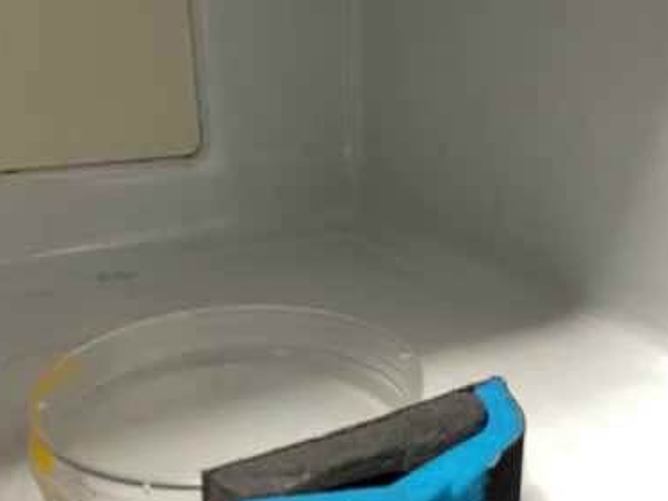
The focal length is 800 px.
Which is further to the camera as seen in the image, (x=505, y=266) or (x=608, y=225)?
(x=505, y=266)

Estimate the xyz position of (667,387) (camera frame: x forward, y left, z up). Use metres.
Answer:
(0.223, -0.095, -0.039)

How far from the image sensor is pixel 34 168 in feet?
1.189

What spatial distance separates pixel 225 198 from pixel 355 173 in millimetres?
71

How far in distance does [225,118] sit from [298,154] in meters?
0.041

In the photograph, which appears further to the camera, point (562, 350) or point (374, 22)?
point (374, 22)

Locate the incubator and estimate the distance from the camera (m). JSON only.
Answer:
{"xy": [649, 423], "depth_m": 0.205}

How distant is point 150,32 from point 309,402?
21.4cm

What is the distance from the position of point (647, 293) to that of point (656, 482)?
8.3 cm

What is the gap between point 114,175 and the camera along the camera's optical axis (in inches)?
14.82

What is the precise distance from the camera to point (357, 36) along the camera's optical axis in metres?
0.402

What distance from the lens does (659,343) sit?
0.802 ft

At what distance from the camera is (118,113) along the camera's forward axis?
371 mm

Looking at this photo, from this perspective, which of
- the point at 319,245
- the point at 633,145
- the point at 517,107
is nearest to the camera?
the point at 633,145

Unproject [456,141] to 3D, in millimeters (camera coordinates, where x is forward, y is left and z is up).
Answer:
(338, -52, 45)

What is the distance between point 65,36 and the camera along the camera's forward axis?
35.5 centimetres

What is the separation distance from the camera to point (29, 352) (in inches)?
10.66

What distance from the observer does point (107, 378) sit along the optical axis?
22.6 cm
